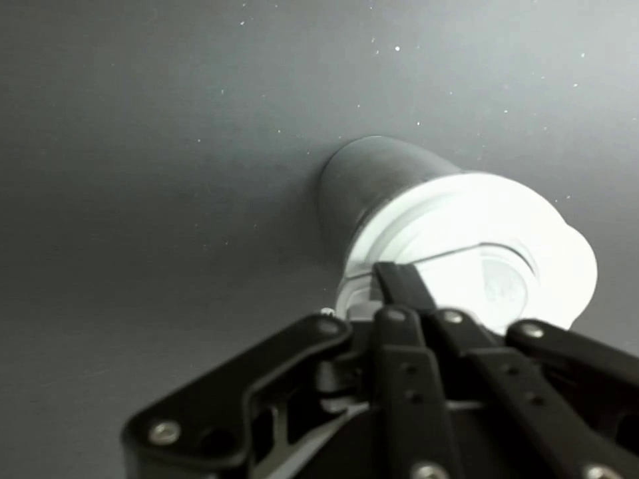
| the spot at column 32, row 385 depth value (inches) | 17 |
| true distance the spot at column 32, row 385 to the spot at column 542, row 96 (inches) | 20 |
| the spot at column 395, row 349 distance from lens (inches) | 4 |
| depth at the spot at column 12, row 449 (inches) | 18 |
| distance camera to the spot at column 578, row 229 (inches) | 17 |
| sensor-to-spot at column 470, row 452 distance (inches) | 3 |
